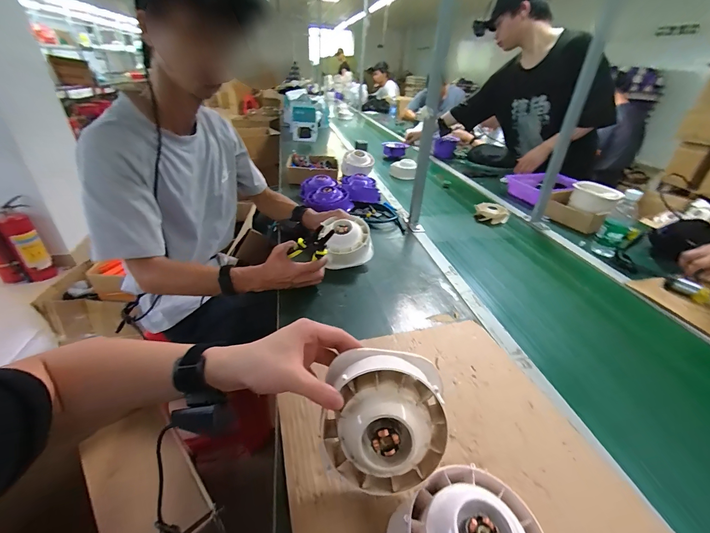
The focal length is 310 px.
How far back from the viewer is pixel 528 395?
19.06 inches

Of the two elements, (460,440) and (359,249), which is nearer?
(460,440)

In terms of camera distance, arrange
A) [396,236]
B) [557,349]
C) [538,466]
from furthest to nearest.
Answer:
[396,236] → [557,349] → [538,466]

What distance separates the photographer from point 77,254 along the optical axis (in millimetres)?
1770

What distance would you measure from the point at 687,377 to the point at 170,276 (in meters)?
1.072

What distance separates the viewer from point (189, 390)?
1.138 ft

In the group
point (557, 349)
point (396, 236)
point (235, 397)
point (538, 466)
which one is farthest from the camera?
point (235, 397)

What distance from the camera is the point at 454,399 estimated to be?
1.552 ft

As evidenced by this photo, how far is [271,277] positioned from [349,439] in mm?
400

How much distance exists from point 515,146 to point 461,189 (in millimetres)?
501

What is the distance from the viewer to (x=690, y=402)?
626 mm

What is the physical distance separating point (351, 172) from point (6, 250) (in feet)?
5.815

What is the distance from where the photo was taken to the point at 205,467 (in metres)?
0.974

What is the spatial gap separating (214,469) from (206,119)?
102.2 cm

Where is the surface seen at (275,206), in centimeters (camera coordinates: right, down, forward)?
(-23.9, -18.0, 94.4)

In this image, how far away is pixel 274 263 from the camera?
64.3 centimetres

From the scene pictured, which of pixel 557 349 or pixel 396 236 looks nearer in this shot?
pixel 557 349

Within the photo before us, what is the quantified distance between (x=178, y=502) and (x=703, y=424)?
104.8 cm

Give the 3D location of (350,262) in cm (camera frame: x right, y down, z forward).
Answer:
(-1.1, -0.9, 76.5)

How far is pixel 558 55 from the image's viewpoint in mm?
1282

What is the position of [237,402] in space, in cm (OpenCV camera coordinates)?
(-39.6, 45.7, 105.0)

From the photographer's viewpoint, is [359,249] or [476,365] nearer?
[476,365]

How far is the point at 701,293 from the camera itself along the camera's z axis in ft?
2.312
